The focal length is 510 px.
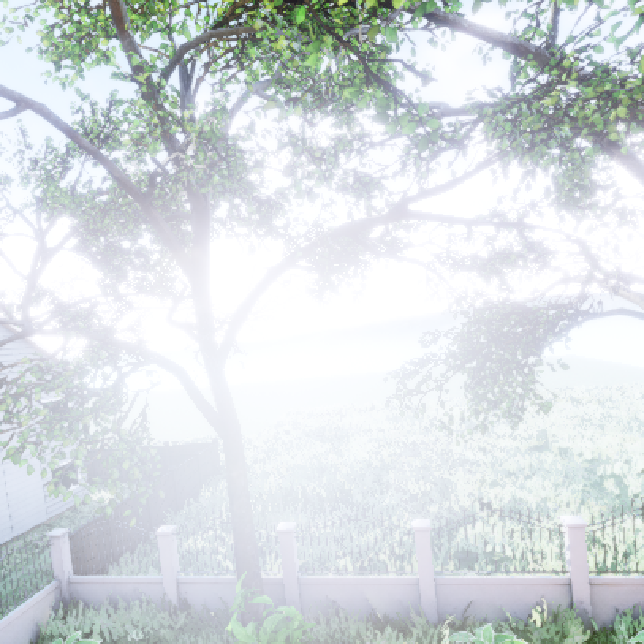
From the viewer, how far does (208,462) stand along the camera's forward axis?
79.3 ft

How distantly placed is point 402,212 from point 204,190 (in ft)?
10.9

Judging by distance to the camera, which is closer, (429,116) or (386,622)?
(429,116)

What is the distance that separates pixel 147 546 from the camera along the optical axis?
55.0 feet

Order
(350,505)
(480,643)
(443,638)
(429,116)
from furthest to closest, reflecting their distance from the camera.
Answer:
(350,505), (443,638), (480,643), (429,116)

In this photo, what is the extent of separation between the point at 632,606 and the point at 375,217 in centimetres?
1018

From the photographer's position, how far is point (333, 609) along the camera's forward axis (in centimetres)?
1186

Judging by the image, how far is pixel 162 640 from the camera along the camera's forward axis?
11.6 meters

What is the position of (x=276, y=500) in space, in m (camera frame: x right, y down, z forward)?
(-1.91, 7.36, 19.99)

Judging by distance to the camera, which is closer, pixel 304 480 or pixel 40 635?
pixel 40 635

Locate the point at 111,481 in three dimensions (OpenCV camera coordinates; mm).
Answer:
(-3199, 2440, 7296)

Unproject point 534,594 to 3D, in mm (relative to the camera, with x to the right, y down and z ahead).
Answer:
(4805, 6246, 11317)

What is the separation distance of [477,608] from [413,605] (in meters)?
1.44

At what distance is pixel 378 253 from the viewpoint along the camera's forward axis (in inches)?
358

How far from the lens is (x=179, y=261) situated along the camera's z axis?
11449 mm

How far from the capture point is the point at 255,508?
1931 cm

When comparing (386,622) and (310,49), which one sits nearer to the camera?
(310,49)

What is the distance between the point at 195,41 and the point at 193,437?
33191 mm

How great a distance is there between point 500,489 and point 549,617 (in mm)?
8729

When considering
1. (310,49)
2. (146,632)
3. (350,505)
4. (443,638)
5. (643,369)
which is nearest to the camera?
(310,49)

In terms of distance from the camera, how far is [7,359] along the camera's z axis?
19.8m

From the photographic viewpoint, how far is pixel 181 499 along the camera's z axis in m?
20.9

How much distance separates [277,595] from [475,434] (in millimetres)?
20543
